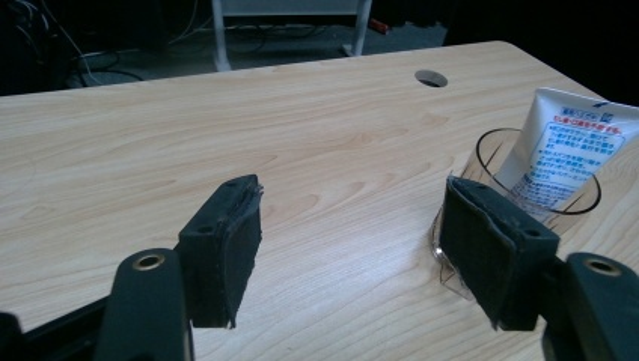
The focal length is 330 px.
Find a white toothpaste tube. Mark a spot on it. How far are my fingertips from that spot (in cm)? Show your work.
Where the fingertips would meet: pixel (347, 202), depth: about 11.4 cm
White toothpaste tube: pixel (579, 128), depth: about 17.3 cm
Forward = object depth - fingertip depth = 17.3 - 11.4 = 5.9 cm
Right of the fingertips: about 12.9 cm
Down from the fingertips: about -3.5 cm
Straight-line distance = sqrt(forward^2 + right^2 + down^2) = sqrt(5.9^2 + 12.9^2 + (-3.5)^2) = 14.6 cm
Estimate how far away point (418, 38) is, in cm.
220.3
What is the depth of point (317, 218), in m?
0.285
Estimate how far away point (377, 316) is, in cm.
23.4
